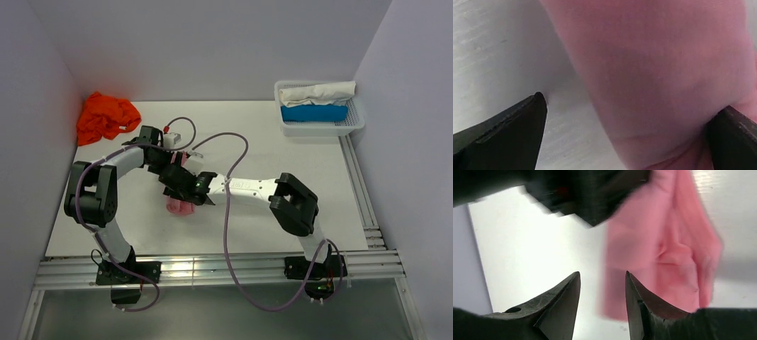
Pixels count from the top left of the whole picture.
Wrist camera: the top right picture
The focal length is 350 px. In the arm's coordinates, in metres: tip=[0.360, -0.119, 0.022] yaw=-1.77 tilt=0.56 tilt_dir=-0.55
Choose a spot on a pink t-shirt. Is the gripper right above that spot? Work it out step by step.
Pink t-shirt: pixel (640, 9)
Spot straight below the gripper: (625, 105)
Gap right in the image ~ 0.003 m
Gap up in the image ~ 0.044 m
Image right, in the arm's axes = (cos(yaw), sin(yaw)) = (cos(-1.77), sin(-1.77)) = (-0.198, -0.980)
Image up, in the arm's axes = (-sin(yaw), cos(yaw)) = (0.980, -0.198)
Move = gap right * image right + gap up * image up = 0.003 * (-0.198, -0.980) + 0.044 * (0.980, -0.198) = (0.043, -0.012) m
New position = tip + move = (0.360, -0.119) + (0.043, -0.012) = (0.403, -0.131) m
Length of the move = sqrt(0.043**2 + (-0.012)**2) = 0.045 m
Lined up (within 0.02 m)? 0.045 >= 0.02, so no
